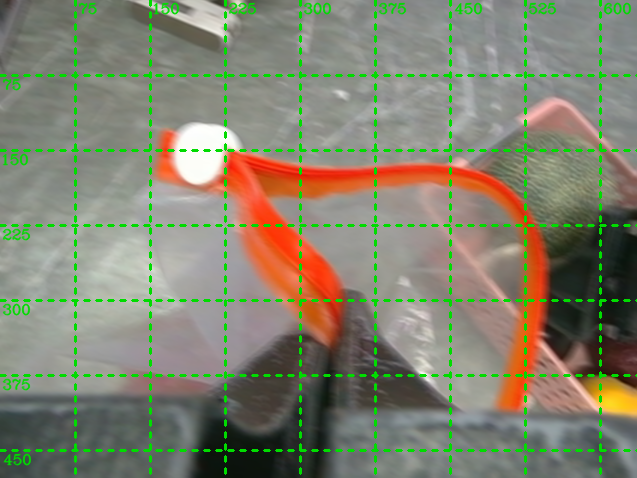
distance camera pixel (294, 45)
~61.7 cm.

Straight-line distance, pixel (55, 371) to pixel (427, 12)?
~54.8 cm.

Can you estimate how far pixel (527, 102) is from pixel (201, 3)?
~37.7 cm.

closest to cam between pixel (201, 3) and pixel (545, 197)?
Pixel (545, 197).

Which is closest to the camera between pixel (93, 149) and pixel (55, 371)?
Pixel (55, 371).

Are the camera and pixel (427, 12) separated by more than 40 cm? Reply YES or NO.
YES.

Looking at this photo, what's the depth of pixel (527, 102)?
~64.4 cm.

